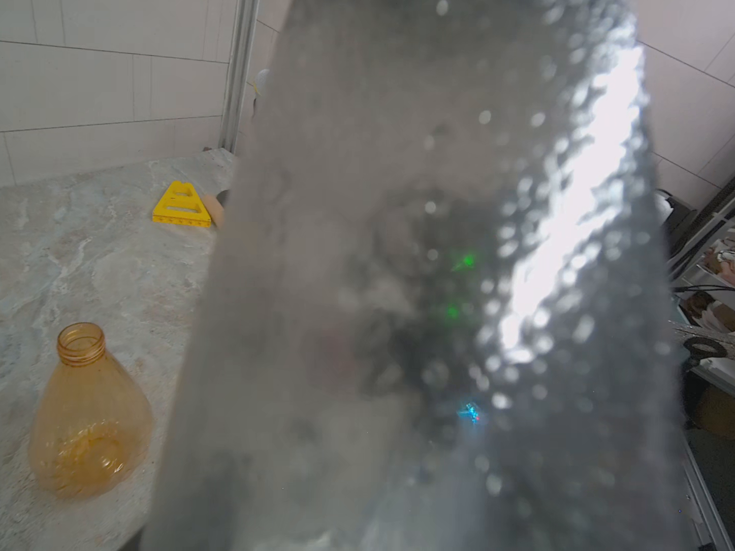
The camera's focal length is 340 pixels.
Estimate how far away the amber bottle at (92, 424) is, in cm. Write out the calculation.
Physical span: about 13.5 cm
Edge pixels: (71, 500), (113, 356)
Span in pixels = sqrt((113 - 71)^2 + (500 - 356)^2) = 150 px
Distance from the camera = focal length * physical span / span in pixels = 340 * 13.5 / 150 = 30.6 cm
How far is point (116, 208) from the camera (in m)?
0.59
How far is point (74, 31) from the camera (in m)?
0.54
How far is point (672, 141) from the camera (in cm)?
60.3
